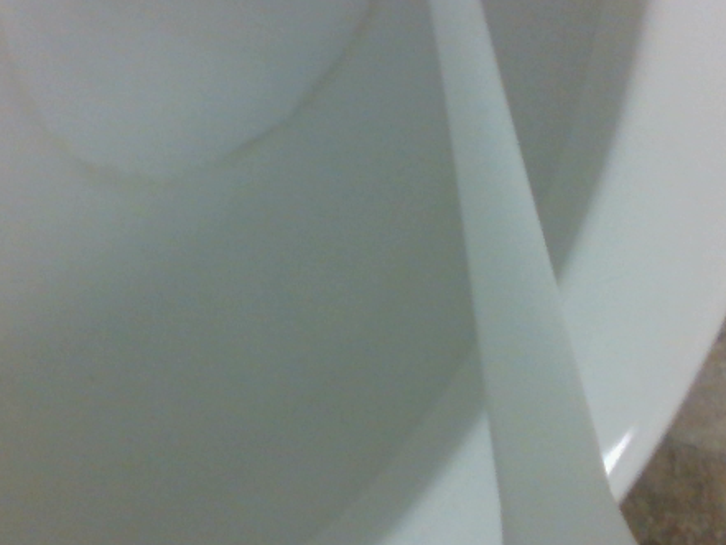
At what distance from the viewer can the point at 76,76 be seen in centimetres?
38.0

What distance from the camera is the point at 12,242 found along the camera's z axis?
0.355 metres

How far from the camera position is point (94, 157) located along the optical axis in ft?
1.231

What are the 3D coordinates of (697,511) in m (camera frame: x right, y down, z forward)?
(0.208, 0.149, 0.635)

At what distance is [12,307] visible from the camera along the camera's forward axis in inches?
13.59

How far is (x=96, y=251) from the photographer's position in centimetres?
35.8

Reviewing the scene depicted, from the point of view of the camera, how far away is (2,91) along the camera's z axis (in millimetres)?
371

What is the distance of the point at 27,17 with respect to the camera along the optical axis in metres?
0.378

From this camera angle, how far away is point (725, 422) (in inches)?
24.74

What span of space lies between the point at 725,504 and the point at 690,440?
47mm

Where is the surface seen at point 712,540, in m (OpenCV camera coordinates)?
(0.217, 0.168, 0.638)

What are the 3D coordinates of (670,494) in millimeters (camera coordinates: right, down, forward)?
(191, 138, 634)

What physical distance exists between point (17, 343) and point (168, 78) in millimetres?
118

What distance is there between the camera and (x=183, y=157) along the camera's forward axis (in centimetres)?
37.7
